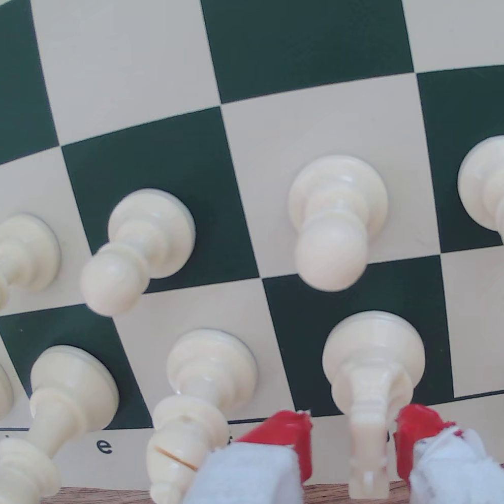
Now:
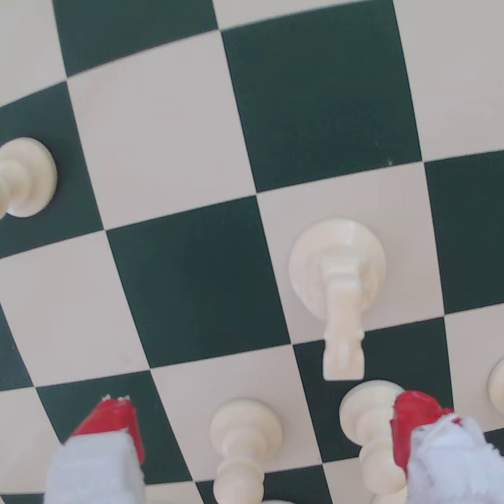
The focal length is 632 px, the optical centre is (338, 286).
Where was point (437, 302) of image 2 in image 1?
[216, 87]
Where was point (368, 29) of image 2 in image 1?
out of view
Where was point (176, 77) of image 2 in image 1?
out of view
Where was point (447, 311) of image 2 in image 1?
[229, 99]
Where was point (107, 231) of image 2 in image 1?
out of view
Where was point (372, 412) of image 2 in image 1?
[136, 223]
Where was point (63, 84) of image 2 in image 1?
out of view
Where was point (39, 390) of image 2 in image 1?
out of view
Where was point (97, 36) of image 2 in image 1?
out of view
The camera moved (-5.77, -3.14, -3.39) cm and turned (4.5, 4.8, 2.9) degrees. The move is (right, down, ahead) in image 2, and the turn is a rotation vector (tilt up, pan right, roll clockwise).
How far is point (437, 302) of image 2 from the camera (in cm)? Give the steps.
Match in image 1: (216, 87)
Lens distortion: too large to triangulate
Estimated depth ≈ 14.7 cm
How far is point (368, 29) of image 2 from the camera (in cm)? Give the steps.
Match in image 1: out of view, so can't triangulate
Estimated depth ≈ 12.2 cm
